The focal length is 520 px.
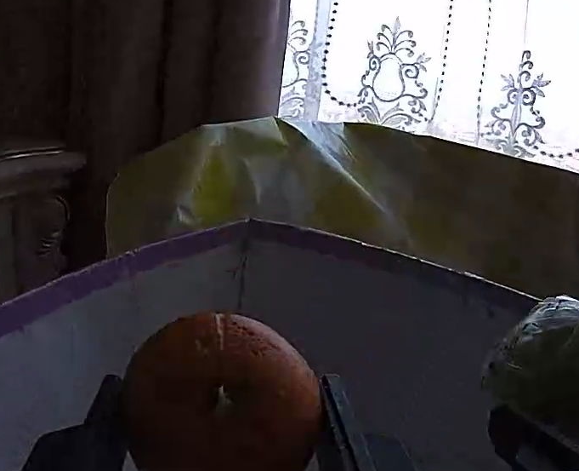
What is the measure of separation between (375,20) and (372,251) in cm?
46.5

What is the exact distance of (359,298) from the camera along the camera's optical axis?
1.137 feet

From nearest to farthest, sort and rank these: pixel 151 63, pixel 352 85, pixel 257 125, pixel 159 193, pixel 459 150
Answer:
1. pixel 159 193
2. pixel 257 125
3. pixel 151 63
4. pixel 459 150
5. pixel 352 85

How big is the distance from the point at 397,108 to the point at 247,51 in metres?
0.24

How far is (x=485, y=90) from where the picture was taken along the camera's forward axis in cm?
65.3

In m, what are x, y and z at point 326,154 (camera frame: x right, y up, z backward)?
(0.034, 0.074, -0.481)

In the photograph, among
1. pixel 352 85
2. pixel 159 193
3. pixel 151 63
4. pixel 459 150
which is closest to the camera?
pixel 159 193

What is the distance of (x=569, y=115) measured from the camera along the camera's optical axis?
613 mm

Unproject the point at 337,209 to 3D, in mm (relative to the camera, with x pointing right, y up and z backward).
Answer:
(45, 24, -481)

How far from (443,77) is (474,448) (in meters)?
0.50

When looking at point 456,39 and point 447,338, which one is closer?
point 447,338

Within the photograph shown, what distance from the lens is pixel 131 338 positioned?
290 mm

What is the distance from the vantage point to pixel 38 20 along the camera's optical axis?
2.083 feet

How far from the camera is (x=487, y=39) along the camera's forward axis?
637mm

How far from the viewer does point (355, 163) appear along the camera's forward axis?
23.20 inches

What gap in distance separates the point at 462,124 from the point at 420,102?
0.07m

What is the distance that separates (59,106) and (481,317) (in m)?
0.59

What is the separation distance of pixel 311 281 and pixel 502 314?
0.13 meters

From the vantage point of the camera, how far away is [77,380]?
0.840 ft

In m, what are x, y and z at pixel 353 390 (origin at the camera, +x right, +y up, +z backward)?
(0.046, -0.107, -0.353)

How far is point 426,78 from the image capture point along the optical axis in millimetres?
677

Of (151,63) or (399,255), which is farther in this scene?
(151,63)

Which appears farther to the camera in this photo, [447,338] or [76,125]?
[76,125]
